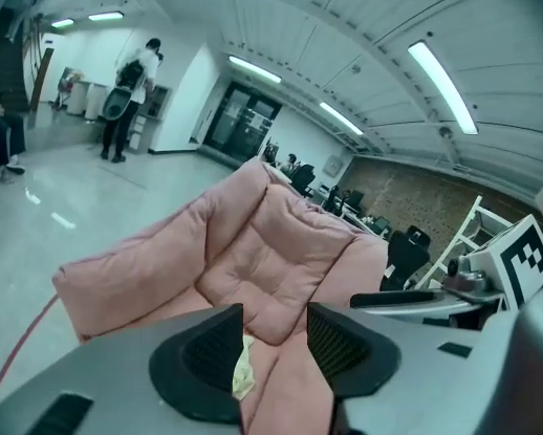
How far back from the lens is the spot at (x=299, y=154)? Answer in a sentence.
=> The spot at (x=299, y=154) is at a depth of 484.1 cm.
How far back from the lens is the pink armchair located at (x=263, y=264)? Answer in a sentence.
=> The pink armchair located at (x=263, y=264) is at a depth of 52.7 cm.
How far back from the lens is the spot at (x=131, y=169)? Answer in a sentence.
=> The spot at (x=131, y=169) is at a depth of 177.9 cm.
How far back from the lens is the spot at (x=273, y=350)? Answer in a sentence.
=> The spot at (x=273, y=350) is at a depth of 40.7 cm.
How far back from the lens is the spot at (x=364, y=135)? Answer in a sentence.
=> The spot at (x=364, y=135) is at a depth of 348.9 cm.
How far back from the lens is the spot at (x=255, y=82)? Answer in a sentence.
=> The spot at (x=255, y=82) is at a depth of 371.7 cm.
